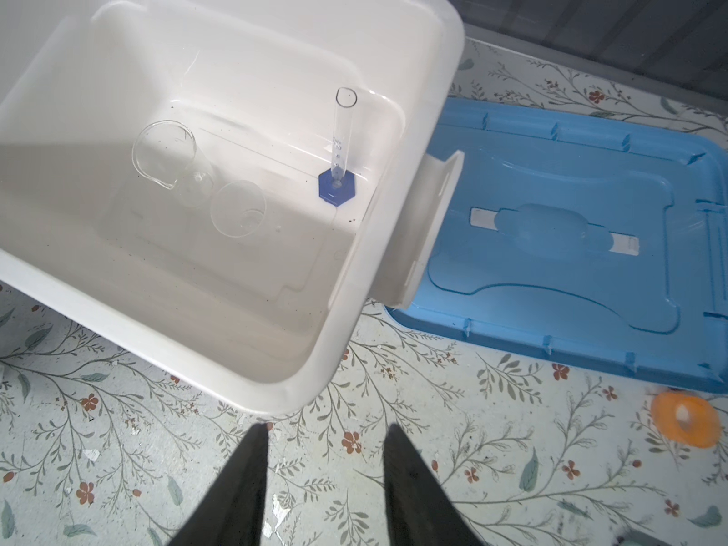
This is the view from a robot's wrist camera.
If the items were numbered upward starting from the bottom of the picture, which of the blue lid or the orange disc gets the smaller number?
The orange disc.

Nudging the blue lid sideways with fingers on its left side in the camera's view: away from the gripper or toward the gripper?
Away from the gripper.

